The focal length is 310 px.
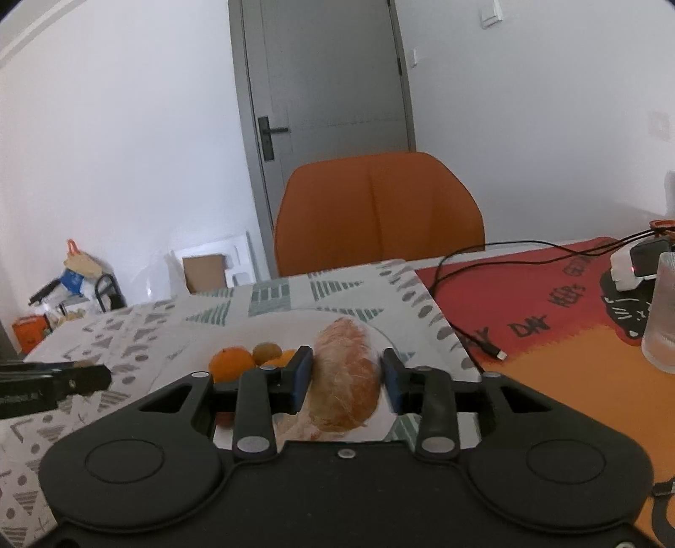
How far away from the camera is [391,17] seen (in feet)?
4.11

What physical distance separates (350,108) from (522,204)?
101.9cm

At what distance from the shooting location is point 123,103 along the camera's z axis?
120.2cm

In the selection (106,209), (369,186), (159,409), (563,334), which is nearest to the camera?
(159,409)

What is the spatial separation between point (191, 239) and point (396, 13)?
168.8 cm

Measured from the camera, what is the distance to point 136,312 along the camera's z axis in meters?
0.43

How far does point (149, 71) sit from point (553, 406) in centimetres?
194.9

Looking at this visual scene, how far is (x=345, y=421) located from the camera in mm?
112

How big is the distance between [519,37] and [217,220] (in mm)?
1568

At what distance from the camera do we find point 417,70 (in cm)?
127.4

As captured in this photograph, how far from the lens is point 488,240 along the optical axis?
3.557 ft

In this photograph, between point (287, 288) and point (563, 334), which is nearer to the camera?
point (563, 334)

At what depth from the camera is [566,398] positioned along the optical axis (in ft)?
0.65

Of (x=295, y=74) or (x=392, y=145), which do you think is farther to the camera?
(x=392, y=145)

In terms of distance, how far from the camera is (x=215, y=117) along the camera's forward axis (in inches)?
53.37

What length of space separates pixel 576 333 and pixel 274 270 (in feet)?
5.13

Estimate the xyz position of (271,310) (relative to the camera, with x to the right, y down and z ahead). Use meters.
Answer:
(-0.094, 0.038, 0.386)

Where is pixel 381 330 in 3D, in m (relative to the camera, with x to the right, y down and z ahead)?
(0.035, 0.052, 0.316)

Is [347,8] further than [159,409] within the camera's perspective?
Yes

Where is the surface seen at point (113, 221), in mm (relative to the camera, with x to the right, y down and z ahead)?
(-1357, -333, 1440)

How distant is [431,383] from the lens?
0.284 feet

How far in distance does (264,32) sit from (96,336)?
158.1 centimetres

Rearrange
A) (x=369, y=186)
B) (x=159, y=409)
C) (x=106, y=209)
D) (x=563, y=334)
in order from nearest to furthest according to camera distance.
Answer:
(x=159, y=409) < (x=563, y=334) < (x=369, y=186) < (x=106, y=209)
